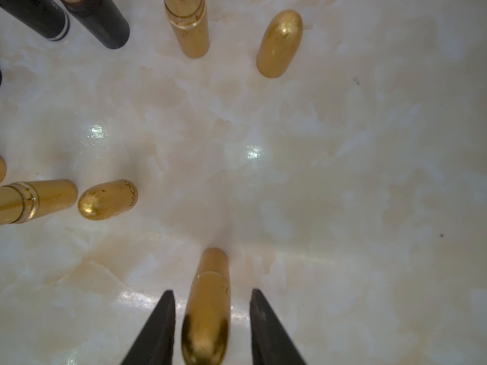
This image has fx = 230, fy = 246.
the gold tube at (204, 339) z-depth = 7.4 cm
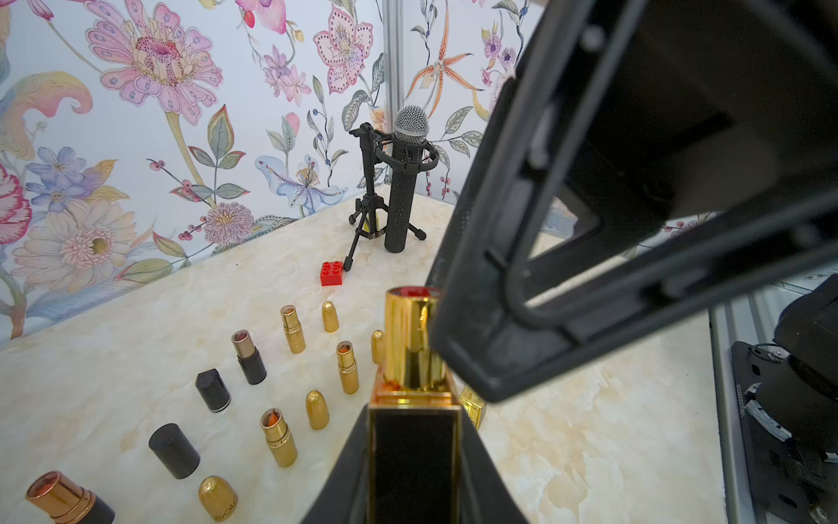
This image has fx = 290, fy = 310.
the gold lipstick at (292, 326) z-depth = 34.5 cm
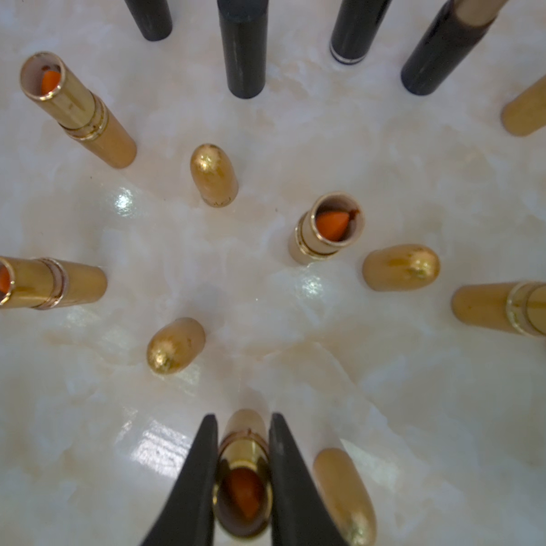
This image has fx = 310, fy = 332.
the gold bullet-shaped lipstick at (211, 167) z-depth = 12.0 cm
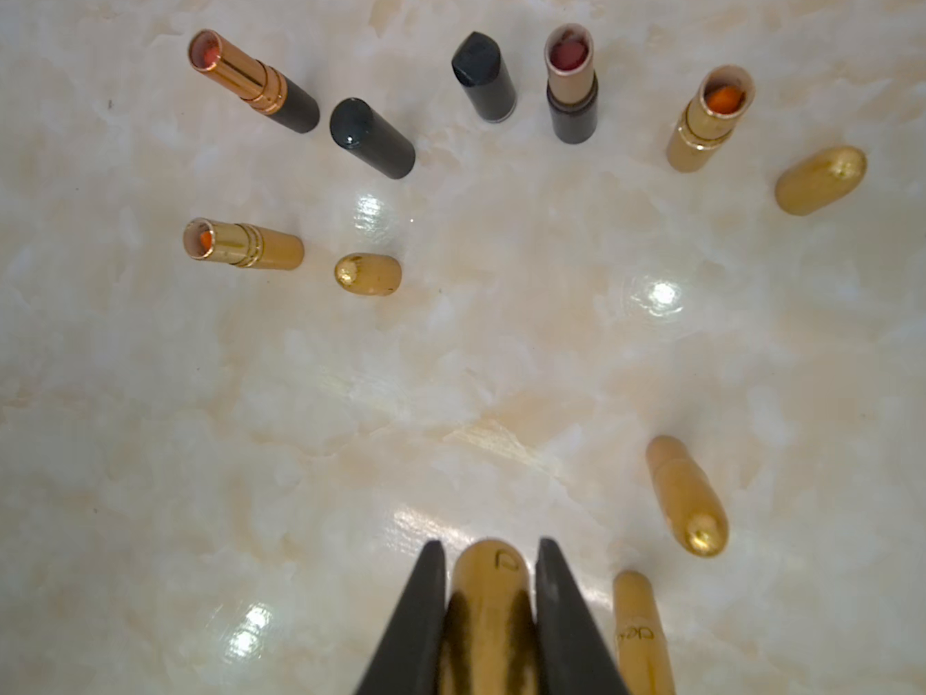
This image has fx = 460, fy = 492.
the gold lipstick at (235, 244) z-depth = 20.0 cm
